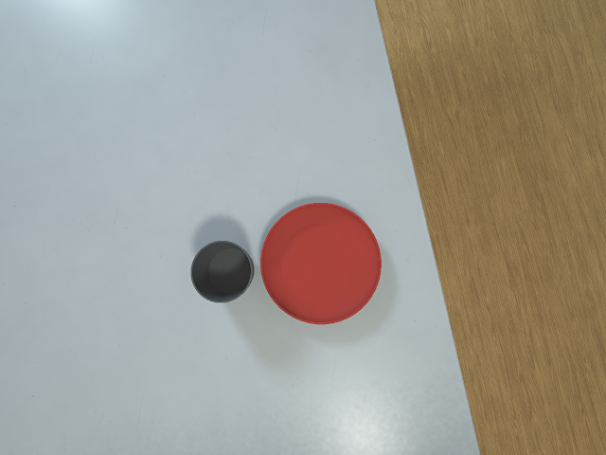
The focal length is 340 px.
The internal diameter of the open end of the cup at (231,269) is 6.1 cm.
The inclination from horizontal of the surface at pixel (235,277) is 0°.
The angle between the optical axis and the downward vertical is 6°.
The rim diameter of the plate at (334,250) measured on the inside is 13.4 cm.
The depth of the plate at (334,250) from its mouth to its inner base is 1.3 cm.
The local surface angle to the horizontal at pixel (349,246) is 0°.
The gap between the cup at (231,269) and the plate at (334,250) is 0.7 cm.
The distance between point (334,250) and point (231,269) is 12.3 cm.
